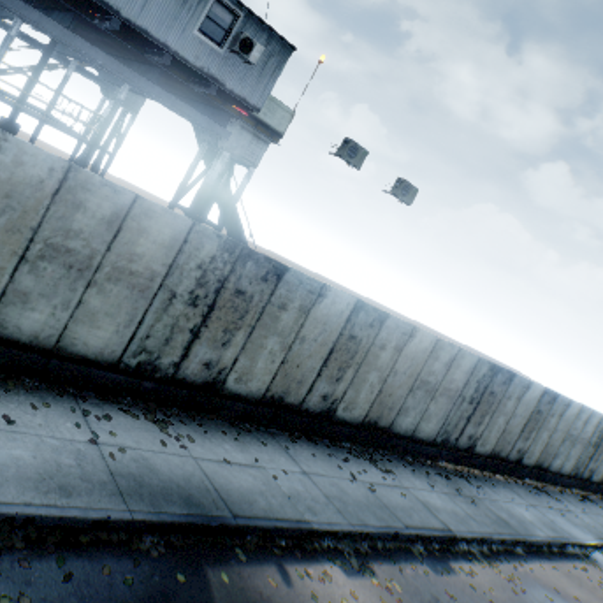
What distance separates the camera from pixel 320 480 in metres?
12.1

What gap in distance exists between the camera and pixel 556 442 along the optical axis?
23.7 meters

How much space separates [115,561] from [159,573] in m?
0.58

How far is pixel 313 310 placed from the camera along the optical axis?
12.4 m

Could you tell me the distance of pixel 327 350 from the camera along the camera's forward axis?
1329 cm

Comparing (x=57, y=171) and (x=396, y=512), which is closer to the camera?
(x=57, y=171)

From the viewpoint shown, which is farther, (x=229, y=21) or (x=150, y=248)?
(x=229, y=21)

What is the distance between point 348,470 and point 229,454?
3765mm

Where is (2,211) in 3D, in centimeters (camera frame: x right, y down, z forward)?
(-431, -128, 759)

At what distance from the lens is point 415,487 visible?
49.6 ft

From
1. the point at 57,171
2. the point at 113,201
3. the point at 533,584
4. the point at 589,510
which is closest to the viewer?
the point at 57,171

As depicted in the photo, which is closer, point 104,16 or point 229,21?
point 104,16

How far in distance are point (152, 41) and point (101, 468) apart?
8.43 meters

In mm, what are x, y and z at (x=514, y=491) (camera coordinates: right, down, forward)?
(6790, 5952, 20600)

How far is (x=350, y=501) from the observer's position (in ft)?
39.5

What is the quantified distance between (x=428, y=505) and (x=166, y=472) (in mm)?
7639

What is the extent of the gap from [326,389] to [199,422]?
3606mm

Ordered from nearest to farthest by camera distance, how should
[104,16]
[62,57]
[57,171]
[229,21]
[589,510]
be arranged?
[57,171], [104,16], [229,21], [62,57], [589,510]

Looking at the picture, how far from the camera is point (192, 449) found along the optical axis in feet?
33.3

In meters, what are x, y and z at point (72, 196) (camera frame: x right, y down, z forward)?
(-3.49, -1.60, 8.10)

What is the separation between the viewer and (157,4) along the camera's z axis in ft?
35.4

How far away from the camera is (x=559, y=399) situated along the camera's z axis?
73.3 feet

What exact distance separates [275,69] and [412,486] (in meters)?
10.8
